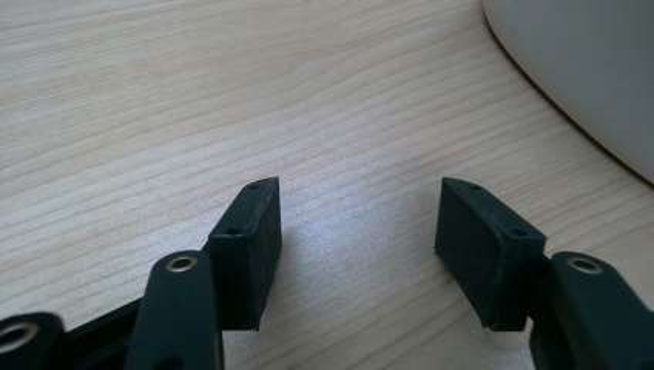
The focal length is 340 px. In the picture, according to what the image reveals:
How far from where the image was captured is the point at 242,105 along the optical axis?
0.14 m

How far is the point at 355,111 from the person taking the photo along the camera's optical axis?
0.14 meters

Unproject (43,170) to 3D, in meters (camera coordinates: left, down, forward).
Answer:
(0.108, -0.006, 0.126)

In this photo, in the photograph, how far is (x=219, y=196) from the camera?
0.12 m

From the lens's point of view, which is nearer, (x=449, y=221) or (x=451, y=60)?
(x=449, y=221)

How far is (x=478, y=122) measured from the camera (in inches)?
5.29

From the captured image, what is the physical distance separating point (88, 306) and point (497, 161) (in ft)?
0.48

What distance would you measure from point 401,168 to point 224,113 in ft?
0.25

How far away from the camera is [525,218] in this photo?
113 mm

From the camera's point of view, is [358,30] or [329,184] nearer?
[329,184]

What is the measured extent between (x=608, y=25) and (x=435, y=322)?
109 millimetres

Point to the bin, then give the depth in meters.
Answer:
[586,70], 0.119 meters

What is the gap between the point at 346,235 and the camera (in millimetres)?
111

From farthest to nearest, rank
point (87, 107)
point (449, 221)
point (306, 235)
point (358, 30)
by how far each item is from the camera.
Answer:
point (358, 30)
point (87, 107)
point (306, 235)
point (449, 221)

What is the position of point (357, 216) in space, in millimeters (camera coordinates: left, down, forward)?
(-10, 11, 114)

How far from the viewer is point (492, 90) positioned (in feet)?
0.47

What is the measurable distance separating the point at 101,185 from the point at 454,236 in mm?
122

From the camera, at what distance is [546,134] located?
5.15 inches
